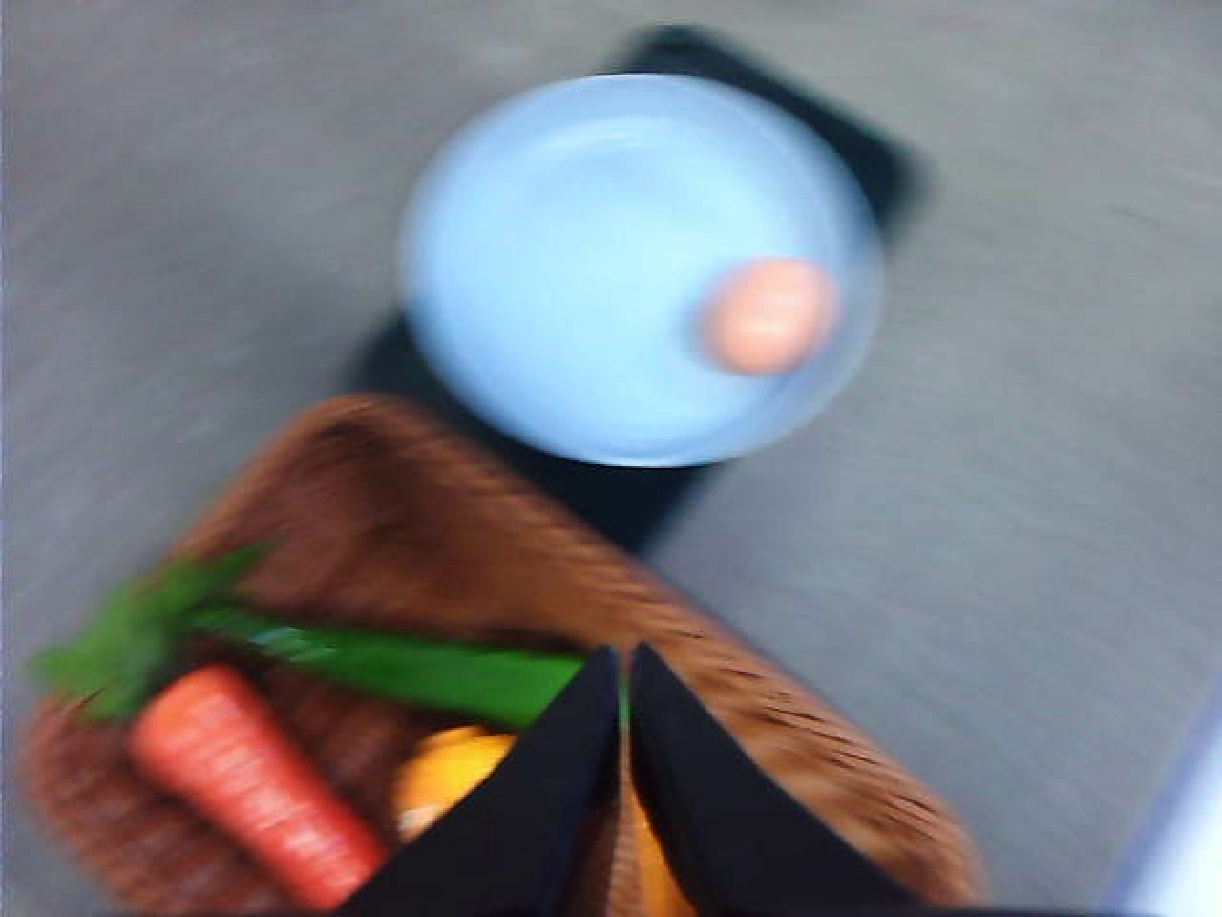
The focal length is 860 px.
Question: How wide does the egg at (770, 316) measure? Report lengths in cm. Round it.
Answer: About 6 cm.

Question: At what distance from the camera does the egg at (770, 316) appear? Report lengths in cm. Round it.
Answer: About 38 cm.

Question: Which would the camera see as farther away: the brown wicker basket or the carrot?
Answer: The brown wicker basket.

